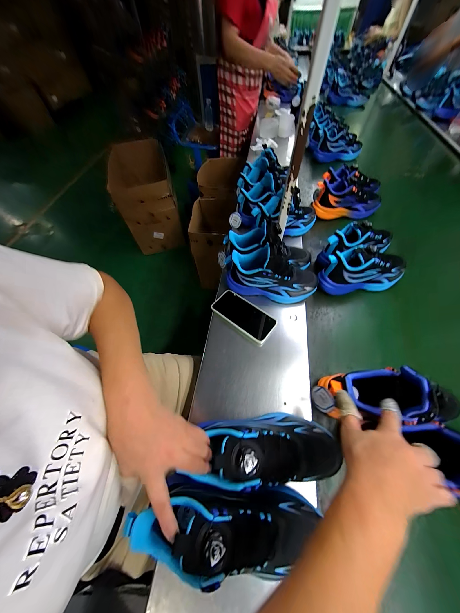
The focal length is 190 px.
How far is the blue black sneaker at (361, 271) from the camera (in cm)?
51.8
